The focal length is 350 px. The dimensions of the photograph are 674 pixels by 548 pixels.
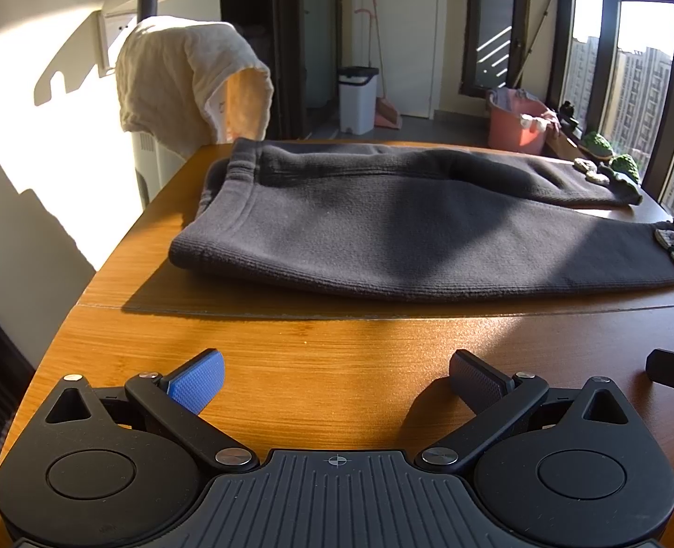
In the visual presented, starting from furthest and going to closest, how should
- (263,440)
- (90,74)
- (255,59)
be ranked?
1. (90,74)
2. (255,59)
3. (263,440)

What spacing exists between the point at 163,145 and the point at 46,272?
28.9cm

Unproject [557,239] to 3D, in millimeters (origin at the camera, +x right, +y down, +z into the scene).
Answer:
(171, -26, 232)

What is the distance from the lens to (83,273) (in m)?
0.49

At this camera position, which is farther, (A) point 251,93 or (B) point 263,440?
(A) point 251,93

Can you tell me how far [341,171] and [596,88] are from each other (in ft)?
6.48

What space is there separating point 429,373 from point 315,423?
0.06m

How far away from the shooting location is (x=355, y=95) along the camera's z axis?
5.956ft

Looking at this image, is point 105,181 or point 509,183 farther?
point 105,181

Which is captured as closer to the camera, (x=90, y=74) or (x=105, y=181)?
(x=90, y=74)

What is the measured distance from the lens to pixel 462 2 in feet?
5.72

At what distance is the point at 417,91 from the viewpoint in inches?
86.11

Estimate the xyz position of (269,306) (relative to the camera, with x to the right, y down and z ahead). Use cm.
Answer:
(-3.7, 1.8, 19.1)

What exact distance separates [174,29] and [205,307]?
0.33 m

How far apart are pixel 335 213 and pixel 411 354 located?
0.12 m

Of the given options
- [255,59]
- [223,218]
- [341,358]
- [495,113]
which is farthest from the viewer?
[495,113]

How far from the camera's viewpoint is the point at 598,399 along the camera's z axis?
0.07m

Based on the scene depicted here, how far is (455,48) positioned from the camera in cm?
198.0

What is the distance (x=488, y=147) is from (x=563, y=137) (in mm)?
488

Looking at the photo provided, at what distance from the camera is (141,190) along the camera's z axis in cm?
45.1

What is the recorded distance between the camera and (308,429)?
0.448ft

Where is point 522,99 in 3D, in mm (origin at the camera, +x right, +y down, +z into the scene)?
(1190, -1112, 1819)

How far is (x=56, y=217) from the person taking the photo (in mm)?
412
